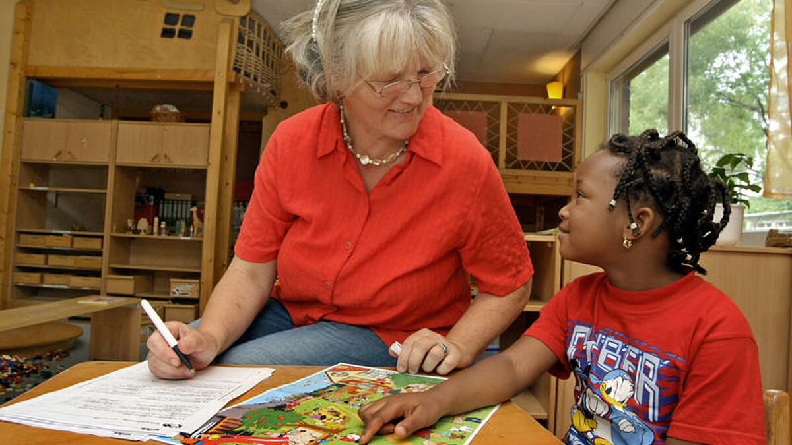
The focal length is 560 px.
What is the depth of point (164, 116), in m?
4.40
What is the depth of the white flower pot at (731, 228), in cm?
193.2
